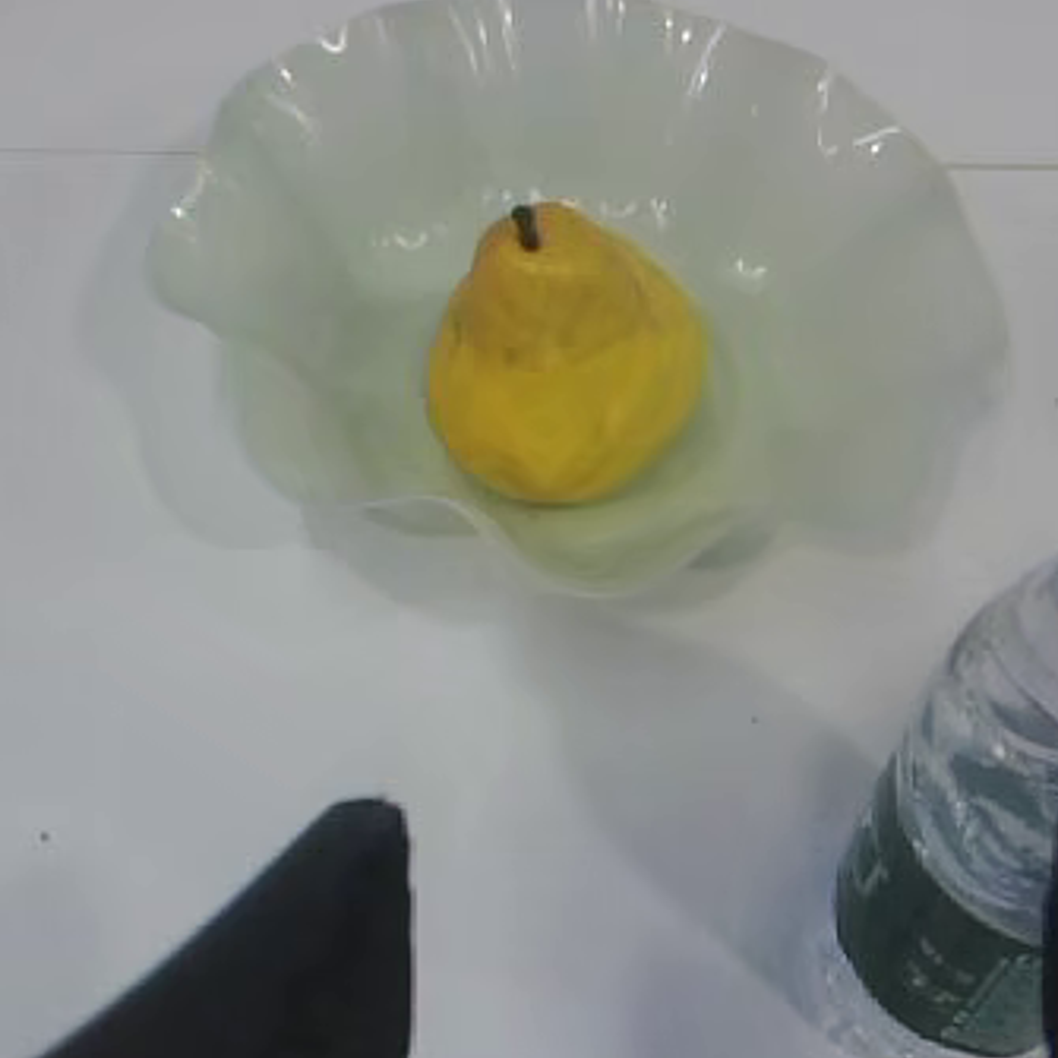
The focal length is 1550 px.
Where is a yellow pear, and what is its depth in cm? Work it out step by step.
Position in the image: (570, 345)
Edges: (502, 493), (628, 242)
Size in pixels = √((628 - 502)² + (493 - 242)²) = 281 px
Real size ≈ 7.0 cm
Distance = focal length · real size / size in pixels = 1550 · 7.0 / 281 = 38.6 cm
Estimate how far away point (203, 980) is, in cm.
9.0
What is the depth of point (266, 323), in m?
0.400
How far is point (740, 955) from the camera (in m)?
0.352
